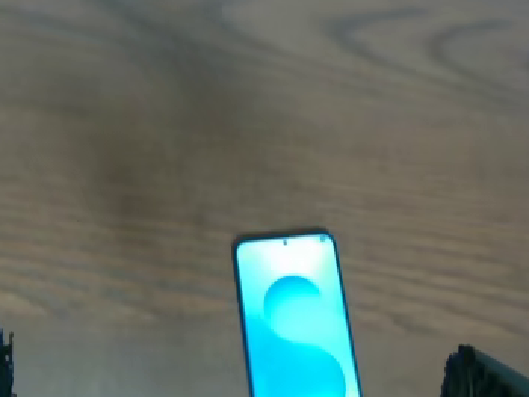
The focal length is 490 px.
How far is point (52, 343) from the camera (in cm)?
31.4
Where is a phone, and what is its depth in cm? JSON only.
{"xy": [298, 338], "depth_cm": 33.4}
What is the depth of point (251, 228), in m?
0.36
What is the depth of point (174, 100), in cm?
37.6
